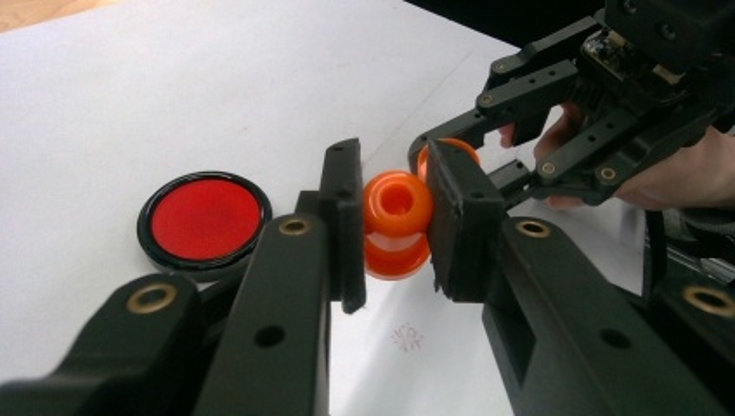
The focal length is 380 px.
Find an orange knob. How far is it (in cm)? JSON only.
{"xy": [396, 195], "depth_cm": 10.3}
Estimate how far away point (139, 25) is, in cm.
33.3
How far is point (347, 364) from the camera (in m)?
0.179
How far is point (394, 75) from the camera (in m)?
0.358
